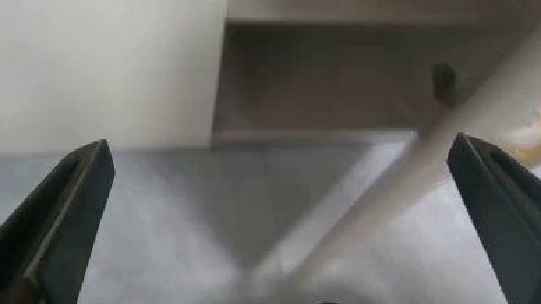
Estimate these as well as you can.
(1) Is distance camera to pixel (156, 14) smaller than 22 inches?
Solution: Yes
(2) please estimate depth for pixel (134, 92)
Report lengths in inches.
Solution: ~22.0 inches
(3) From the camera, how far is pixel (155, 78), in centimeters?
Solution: ~54.3 centimeters
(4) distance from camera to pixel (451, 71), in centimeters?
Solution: ~73.5 centimeters
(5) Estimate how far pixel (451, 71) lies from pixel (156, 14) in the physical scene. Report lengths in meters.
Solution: ~0.488 meters
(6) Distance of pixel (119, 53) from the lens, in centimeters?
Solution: ~49.0 centimeters
